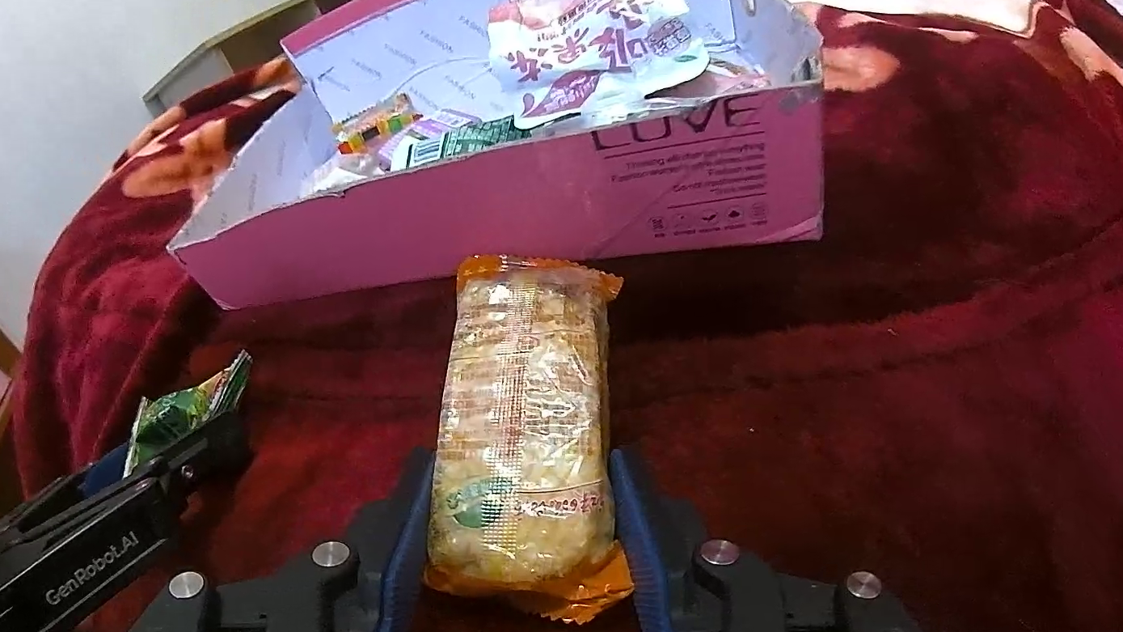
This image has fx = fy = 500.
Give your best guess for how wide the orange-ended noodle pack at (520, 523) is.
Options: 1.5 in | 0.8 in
1.5 in
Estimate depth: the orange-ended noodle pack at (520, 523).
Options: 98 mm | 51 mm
98 mm
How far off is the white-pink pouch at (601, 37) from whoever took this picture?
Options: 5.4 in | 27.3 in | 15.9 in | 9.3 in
5.4 in
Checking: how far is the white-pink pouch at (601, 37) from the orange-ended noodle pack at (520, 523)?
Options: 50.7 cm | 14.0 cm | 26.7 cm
14.0 cm
